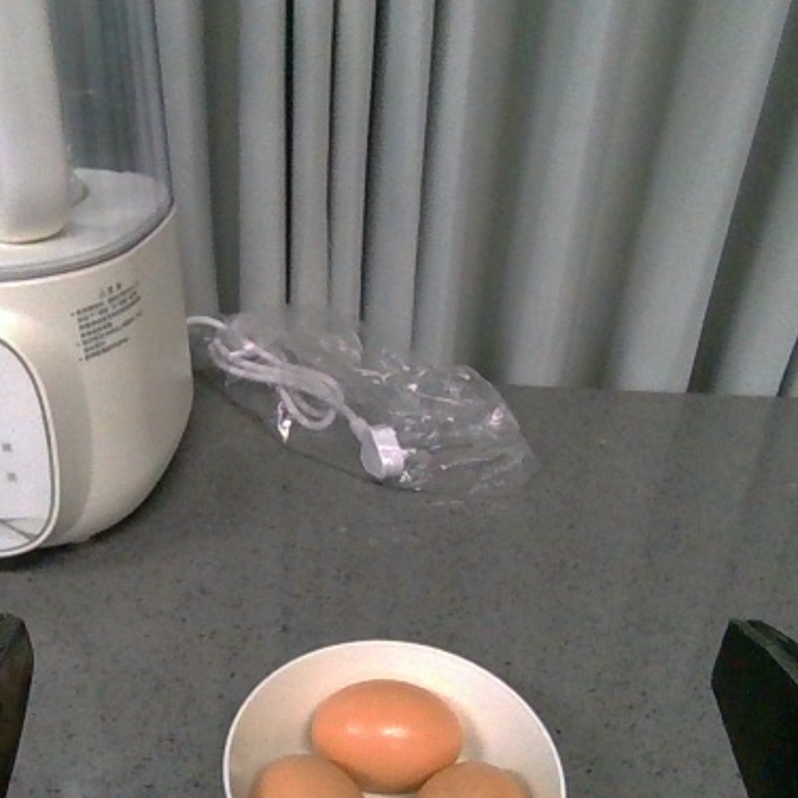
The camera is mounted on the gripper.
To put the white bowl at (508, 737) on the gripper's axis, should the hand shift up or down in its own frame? For pointing at the white bowl at (508, 737), the required vertical shift in gripper coordinates is down.
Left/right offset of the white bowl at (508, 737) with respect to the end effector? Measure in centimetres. Relative to the jaws, the side-to-side position of the white bowl at (508, 737) is 7.4 centimetres to the right.
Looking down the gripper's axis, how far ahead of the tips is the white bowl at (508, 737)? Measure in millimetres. Moving straight along its axis, the tool tip reaches the level of the white bowl at (508, 737) after 147 millimetres.
